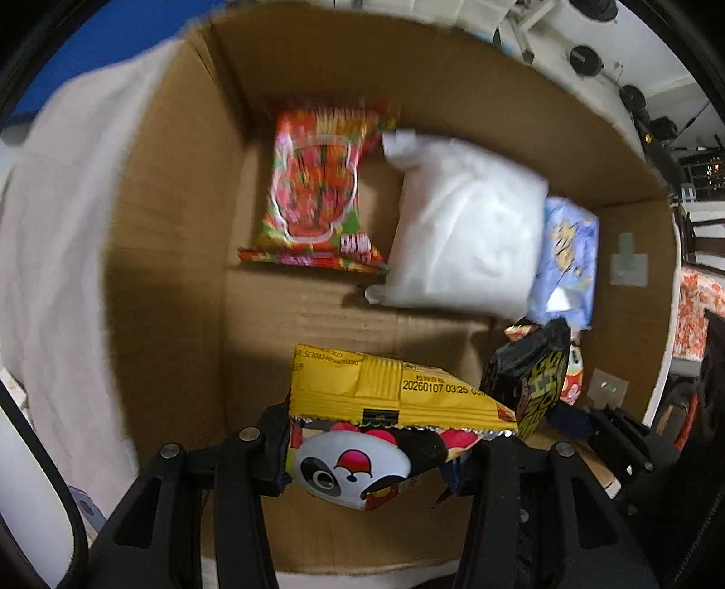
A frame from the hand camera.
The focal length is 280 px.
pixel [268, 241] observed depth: 5.6 in
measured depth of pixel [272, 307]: 6.7 in
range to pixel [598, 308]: 7.9 in
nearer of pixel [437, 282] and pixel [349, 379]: pixel [349, 379]
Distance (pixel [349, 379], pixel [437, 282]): 3.2 in
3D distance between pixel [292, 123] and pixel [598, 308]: 11.7 in
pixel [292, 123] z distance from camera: 5.0 in
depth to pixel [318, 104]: 4.9 in
